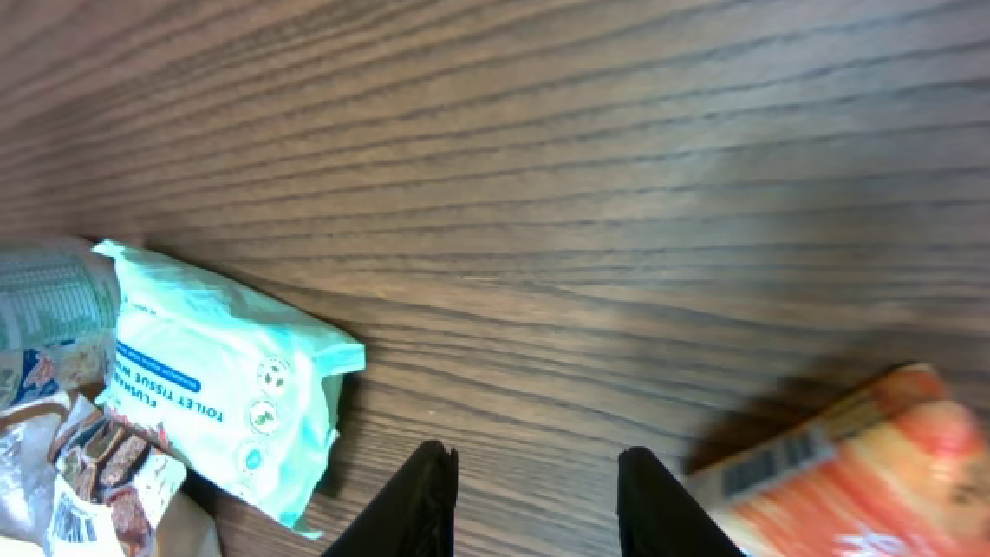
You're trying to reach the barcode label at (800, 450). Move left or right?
Right
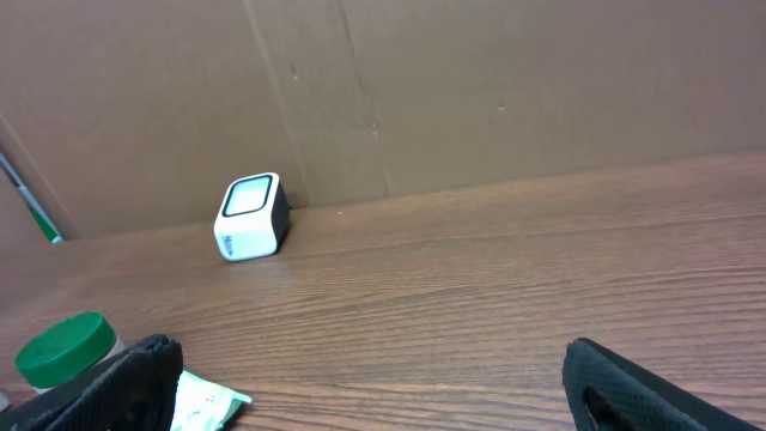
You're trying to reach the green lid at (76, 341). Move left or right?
Left
